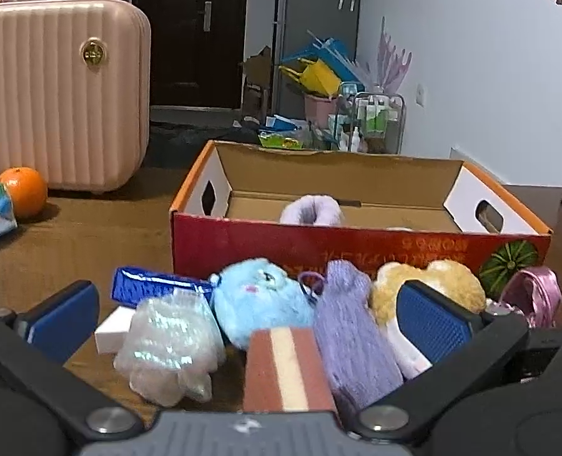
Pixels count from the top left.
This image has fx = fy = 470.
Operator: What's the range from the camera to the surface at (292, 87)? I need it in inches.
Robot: Seen from the camera, the surface at (292, 87) lies at a depth of 119.3 inches.
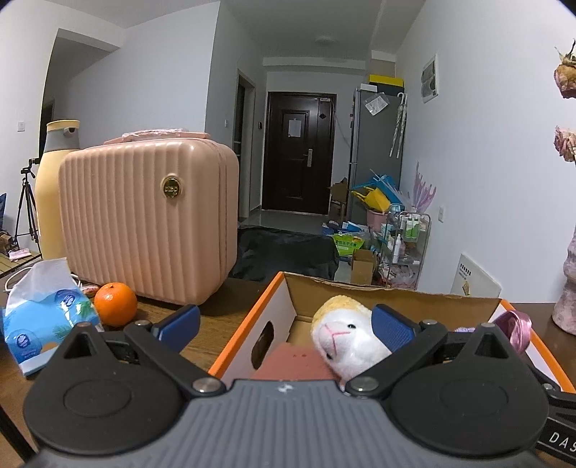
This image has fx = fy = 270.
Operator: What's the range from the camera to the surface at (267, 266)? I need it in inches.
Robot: Seen from the camera, the surface at (267, 266) lies at a depth of 47.0 inches.
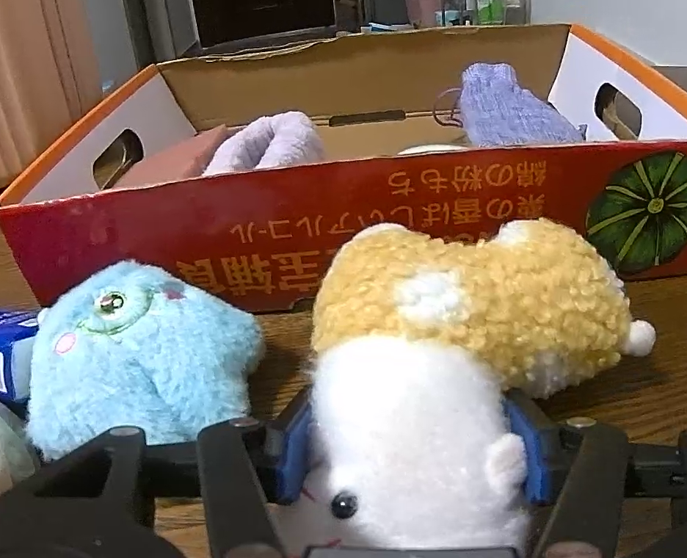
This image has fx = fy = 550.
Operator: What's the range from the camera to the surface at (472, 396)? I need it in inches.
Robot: Seen from the camera, the surface at (472, 396) lies at a depth of 5.0 inches.
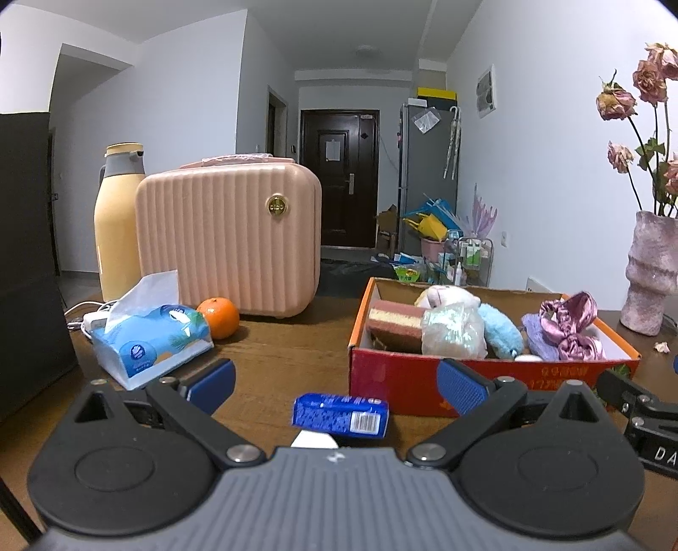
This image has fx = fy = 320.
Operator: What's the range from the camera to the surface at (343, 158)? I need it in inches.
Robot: Seen from the camera, the surface at (343, 158) lies at a depth of 178.2 inches.
